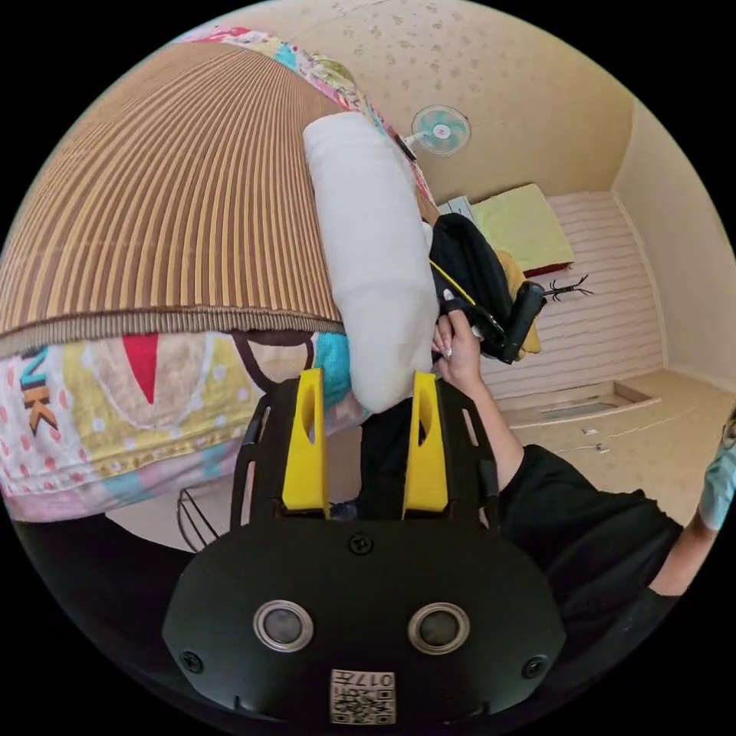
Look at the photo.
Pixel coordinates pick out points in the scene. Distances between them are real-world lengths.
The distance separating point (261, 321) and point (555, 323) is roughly 111.5 inches.
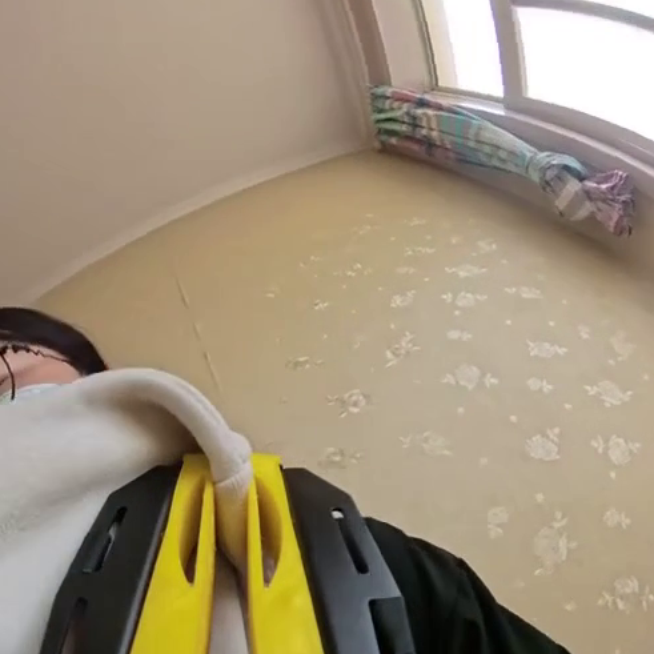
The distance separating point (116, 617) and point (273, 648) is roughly 1.3 inches.
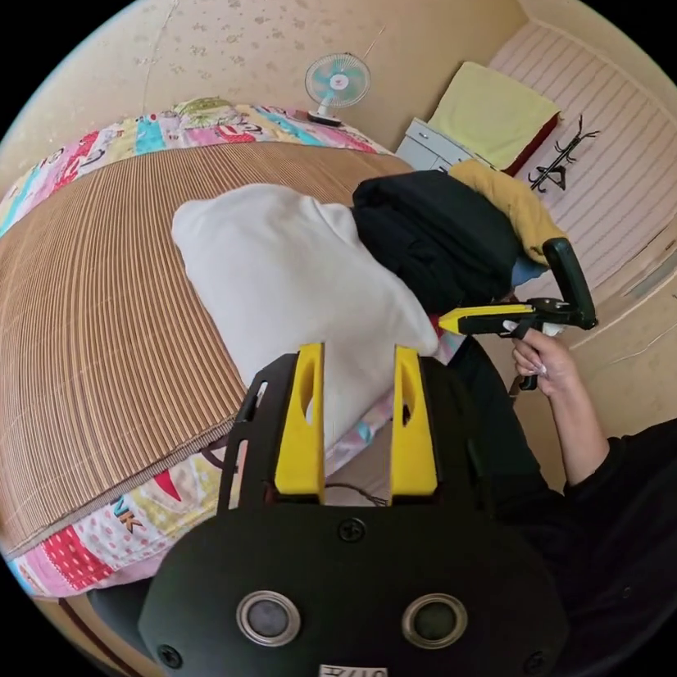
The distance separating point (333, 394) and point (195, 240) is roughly 11.0 inches.
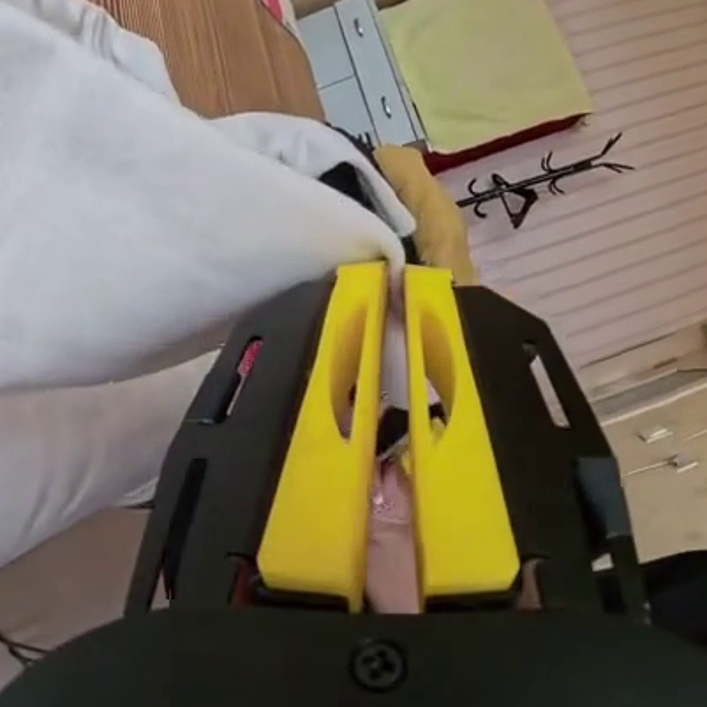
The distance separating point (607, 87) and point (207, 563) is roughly 122.7 inches.
